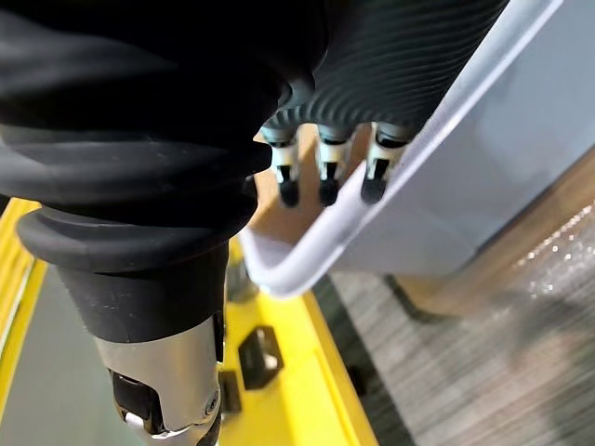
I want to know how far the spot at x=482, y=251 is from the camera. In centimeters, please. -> It's roughly 52 centimeters from the lens.
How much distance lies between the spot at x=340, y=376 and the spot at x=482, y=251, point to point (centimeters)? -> Around 38 centimeters.
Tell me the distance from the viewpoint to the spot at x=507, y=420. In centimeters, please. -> That's 48 centimeters.
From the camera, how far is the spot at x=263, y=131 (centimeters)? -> 12 centimeters.
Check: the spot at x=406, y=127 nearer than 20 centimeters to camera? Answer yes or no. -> yes
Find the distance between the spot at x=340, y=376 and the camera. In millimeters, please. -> It's roughly 618 millimeters from the lens.
